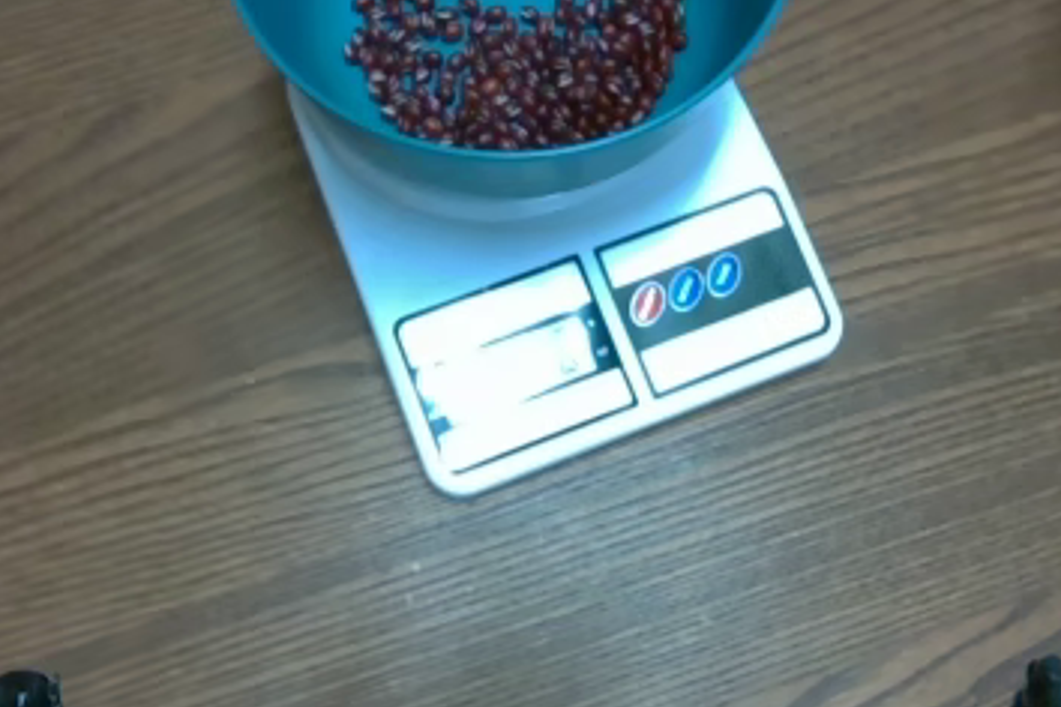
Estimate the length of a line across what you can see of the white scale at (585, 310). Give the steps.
Real span ≈ 15.0 cm
Edges: (363, 300), (765, 149)
Span in the image = √((765 − 363)² + (300 − 149)²) = 429 px
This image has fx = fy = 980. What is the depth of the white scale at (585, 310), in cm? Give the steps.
Distance from the camera = focal length × real span ÷ span in the image = 980 × 15.0 ÷ 429 = 34.3 cm
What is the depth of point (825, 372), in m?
0.35
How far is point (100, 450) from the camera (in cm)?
33.4
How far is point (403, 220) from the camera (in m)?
0.33
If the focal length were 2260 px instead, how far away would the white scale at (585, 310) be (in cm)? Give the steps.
Distance from the camera = focal length × real span ÷ span in the image = 2260 × 15.0 ÷ 429 = 79.0 cm
